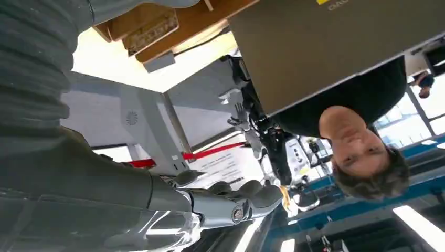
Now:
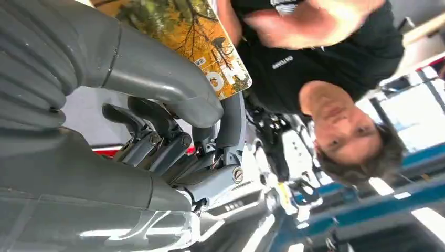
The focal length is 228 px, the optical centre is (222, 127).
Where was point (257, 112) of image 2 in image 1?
[261, 120]
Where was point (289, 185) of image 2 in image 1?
[290, 189]
